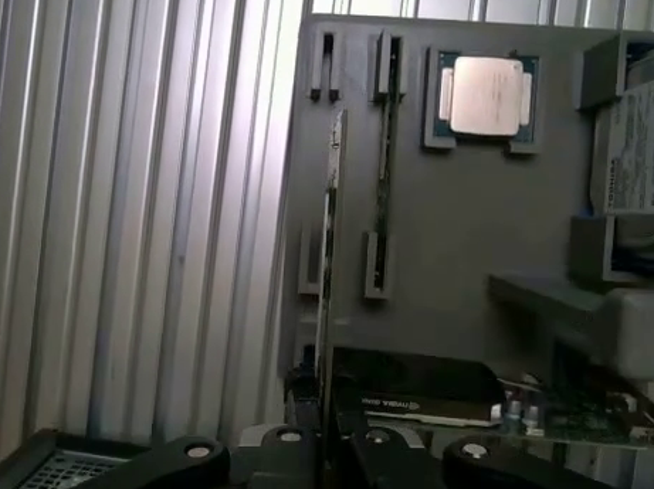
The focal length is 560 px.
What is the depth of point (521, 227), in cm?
31.2
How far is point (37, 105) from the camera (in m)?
0.332
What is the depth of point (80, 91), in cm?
33.1
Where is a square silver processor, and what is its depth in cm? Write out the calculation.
Position in the image: (485, 91)
Edges: (440, 93), (529, 99)
Span in pixels = √((529 - 440)² + (99 - 93)²) = 89 px
Real span ≈ 4.8 cm
Depth = focal length × real span / span in pixels = 560 × 4.8 / 89 = 30.2 cm
